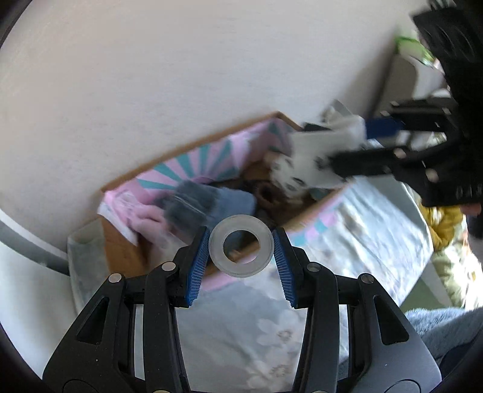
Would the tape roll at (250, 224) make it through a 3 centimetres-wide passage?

No.

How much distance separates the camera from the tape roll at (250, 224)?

13.0 centimetres.

